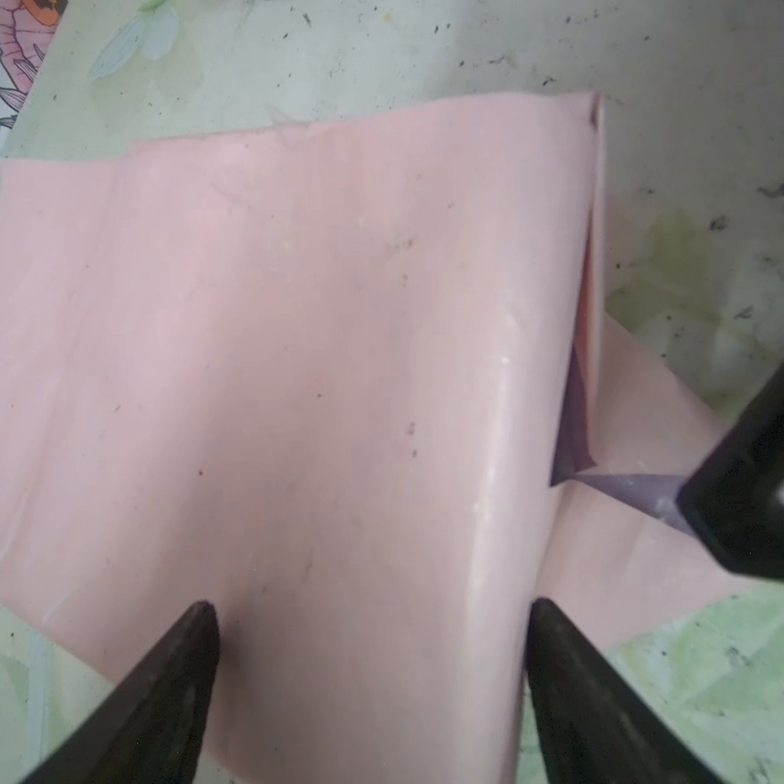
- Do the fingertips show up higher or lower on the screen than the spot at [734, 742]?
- higher
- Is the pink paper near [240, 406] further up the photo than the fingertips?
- yes
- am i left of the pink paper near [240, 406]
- no
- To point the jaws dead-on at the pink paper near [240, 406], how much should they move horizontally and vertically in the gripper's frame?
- left by 3.0 centimeters and up by 3.7 centimeters
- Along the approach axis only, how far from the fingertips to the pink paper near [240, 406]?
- 2.7 centimeters
